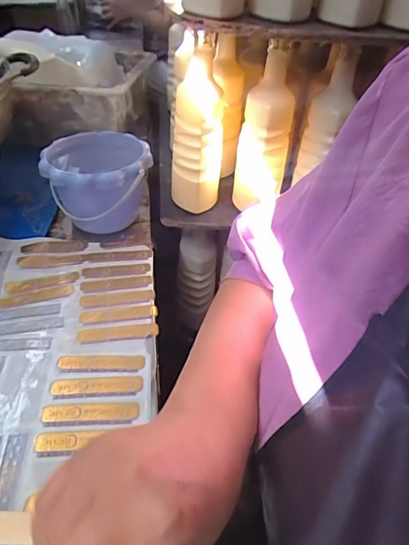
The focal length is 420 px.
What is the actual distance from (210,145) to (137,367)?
34.0 cm

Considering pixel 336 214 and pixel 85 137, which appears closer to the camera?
pixel 336 214

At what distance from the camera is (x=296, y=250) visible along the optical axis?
0.30 metres

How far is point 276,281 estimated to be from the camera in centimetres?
34.5

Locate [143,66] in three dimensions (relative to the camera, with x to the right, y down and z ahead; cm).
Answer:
(-15.2, -51.4, 105.5)

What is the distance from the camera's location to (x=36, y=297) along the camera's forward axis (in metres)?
0.55

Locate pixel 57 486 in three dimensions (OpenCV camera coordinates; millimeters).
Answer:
(-73, 106, 208)

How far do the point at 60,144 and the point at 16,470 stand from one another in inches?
19.33

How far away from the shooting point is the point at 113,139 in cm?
71.5

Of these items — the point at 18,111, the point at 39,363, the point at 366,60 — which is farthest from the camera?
the point at 18,111

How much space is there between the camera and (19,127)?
0.95 metres

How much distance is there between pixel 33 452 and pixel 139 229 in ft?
1.26

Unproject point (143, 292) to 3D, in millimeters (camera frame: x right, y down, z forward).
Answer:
(-82, 27, 567)

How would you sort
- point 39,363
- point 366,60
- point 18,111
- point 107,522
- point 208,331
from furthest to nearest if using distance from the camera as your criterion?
point 18,111 → point 366,60 → point 39,363 → point 208,331 → point 107,522

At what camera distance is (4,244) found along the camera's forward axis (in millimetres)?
626

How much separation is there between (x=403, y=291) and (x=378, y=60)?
47.5cm

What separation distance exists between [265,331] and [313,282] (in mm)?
79

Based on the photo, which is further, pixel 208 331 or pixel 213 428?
pixel 208 331

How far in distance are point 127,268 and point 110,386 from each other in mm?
206

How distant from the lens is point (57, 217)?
0.69 meters

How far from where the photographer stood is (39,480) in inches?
14.54

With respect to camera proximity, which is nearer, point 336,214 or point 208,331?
point 336,214

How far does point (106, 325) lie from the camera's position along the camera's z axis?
20.37 inches
